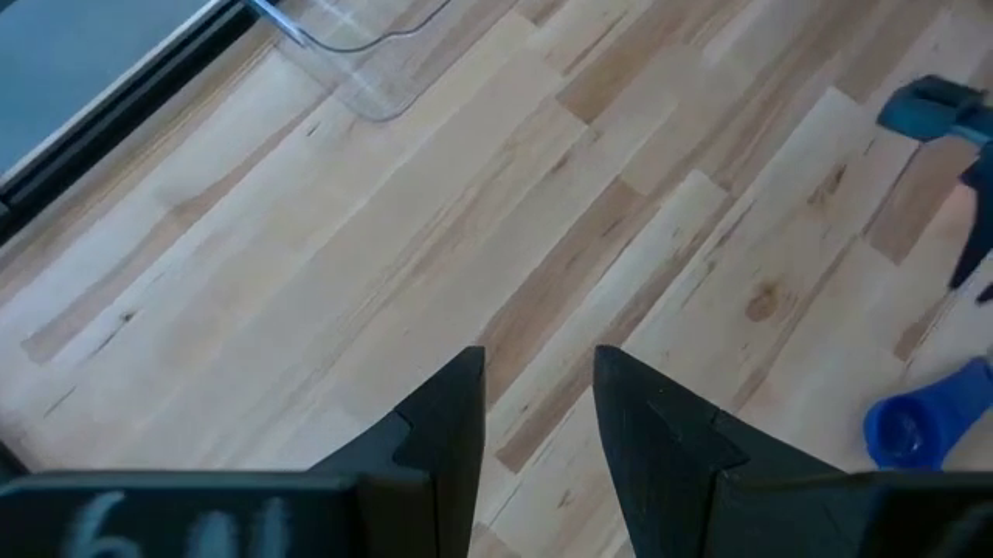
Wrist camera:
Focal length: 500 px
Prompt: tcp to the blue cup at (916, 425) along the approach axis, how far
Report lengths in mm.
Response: ~214 millimeters.

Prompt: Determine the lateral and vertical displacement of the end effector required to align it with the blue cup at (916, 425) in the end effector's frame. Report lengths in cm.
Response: Right by 29.6 centimeters; down by 16.9 centimeters.

